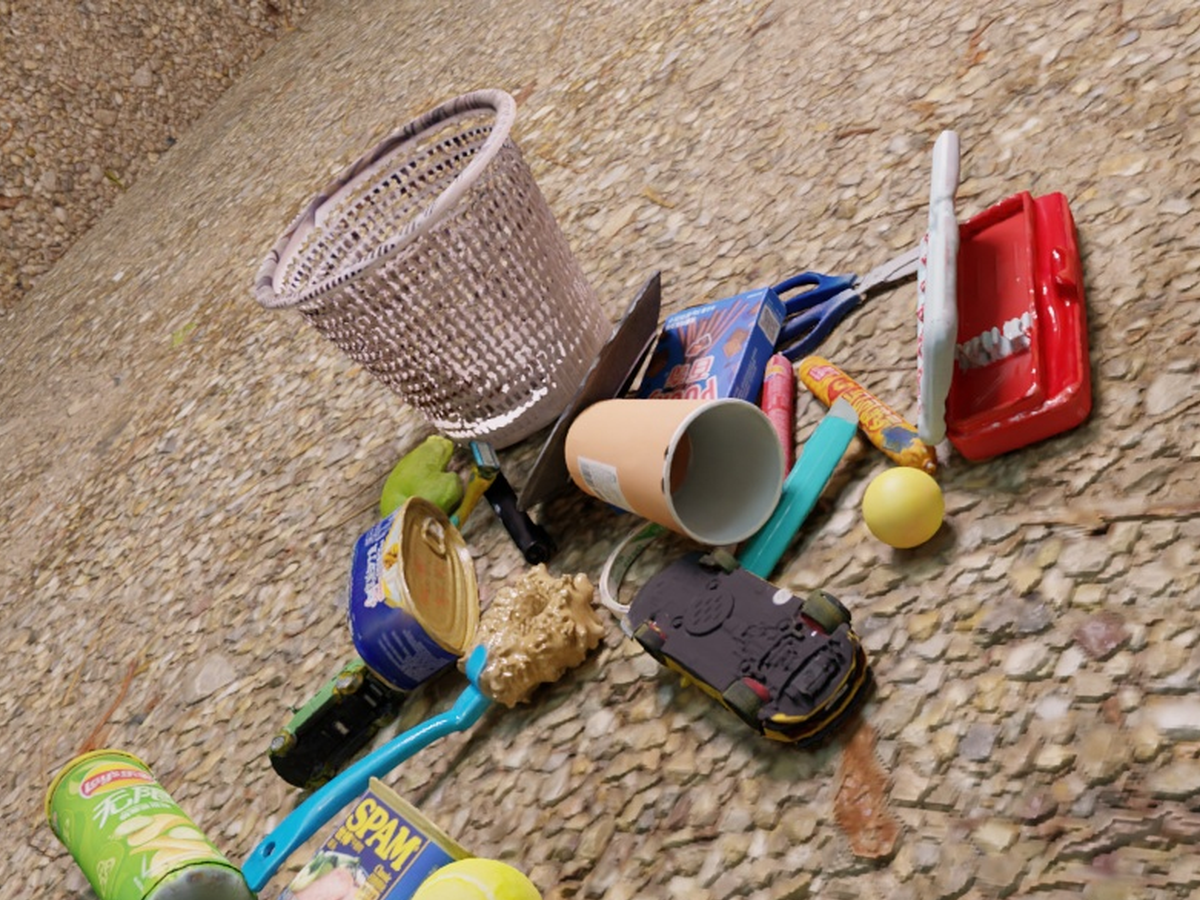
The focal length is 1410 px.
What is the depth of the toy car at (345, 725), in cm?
86.7
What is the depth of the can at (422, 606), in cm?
89.1
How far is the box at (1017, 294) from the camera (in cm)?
75.5
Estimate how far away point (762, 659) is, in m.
0.68
